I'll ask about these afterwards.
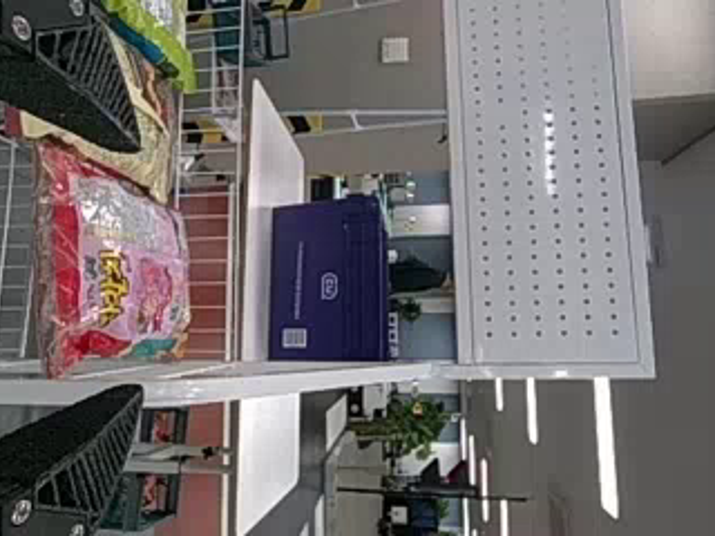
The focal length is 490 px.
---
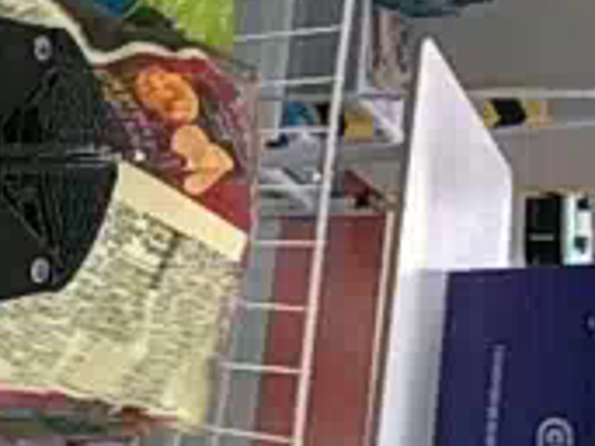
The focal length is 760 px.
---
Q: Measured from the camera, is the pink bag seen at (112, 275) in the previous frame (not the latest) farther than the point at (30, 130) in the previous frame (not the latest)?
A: Yep.
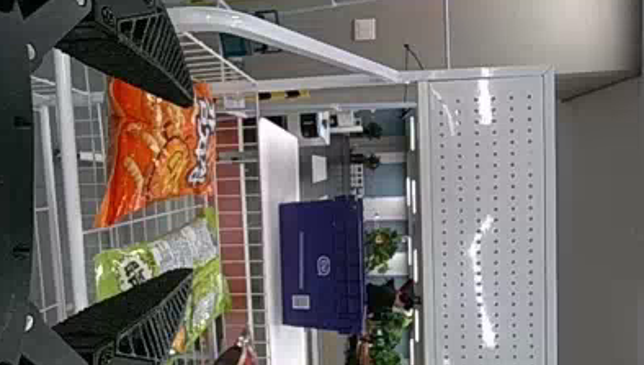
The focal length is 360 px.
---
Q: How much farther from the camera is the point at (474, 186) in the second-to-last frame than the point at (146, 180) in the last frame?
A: 102.7 cm.
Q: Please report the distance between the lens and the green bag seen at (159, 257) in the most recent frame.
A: 38.0 cm.
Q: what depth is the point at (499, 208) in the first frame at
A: 52.7 cm.
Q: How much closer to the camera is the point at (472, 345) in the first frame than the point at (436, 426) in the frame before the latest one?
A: 63.3 cm.
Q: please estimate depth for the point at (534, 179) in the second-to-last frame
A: 260.3 cm.
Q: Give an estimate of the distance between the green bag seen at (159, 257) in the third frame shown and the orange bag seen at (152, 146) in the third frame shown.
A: 12.5 cm.
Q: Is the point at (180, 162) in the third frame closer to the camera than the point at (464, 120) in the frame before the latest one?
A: Yep.
